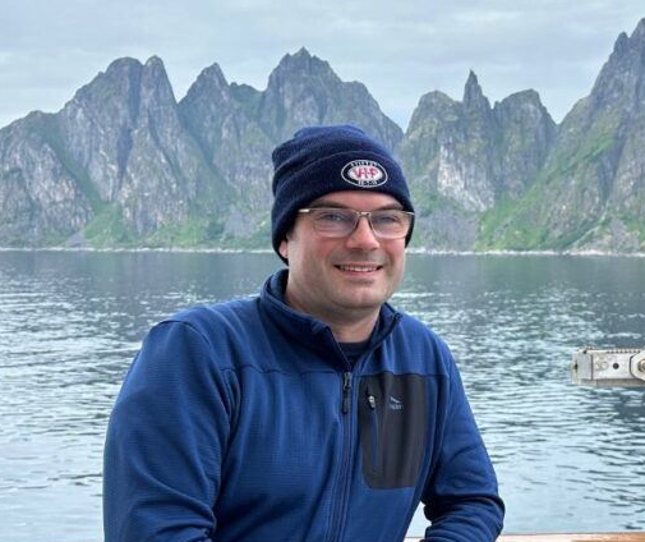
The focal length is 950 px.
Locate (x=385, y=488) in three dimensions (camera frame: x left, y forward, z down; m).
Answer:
(-0.14, 2.15, 0.50)

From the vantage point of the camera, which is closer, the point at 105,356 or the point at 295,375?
the point at 295,375

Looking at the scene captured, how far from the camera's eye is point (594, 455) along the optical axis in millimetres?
34968

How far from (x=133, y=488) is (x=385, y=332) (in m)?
0.71

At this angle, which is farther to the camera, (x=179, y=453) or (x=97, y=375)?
(x=97, y=375)

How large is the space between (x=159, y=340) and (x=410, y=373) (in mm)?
622

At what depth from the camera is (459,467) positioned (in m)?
2.39

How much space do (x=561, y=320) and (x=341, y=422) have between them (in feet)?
258

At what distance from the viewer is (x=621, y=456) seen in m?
35.1

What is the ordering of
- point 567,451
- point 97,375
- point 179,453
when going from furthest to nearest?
point 97,375 → point 567,451 → point 179,453

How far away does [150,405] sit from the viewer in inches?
76.8

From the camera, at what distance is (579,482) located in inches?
1238

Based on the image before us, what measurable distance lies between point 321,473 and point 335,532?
0.47ft

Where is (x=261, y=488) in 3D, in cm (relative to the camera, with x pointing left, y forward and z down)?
(13, 201, 46)

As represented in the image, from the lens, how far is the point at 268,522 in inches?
80.0

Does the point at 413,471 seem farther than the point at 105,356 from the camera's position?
No

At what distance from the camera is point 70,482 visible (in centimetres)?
3381

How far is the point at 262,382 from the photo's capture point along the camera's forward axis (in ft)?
6.82

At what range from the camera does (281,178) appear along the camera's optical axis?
2.31 metres

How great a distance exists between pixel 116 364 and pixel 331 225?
5622 centimetres

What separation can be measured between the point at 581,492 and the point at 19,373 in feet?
123

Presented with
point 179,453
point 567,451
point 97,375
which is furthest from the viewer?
point 97,375

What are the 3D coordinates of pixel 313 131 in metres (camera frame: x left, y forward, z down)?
(0.02, 2.32, -0.34)
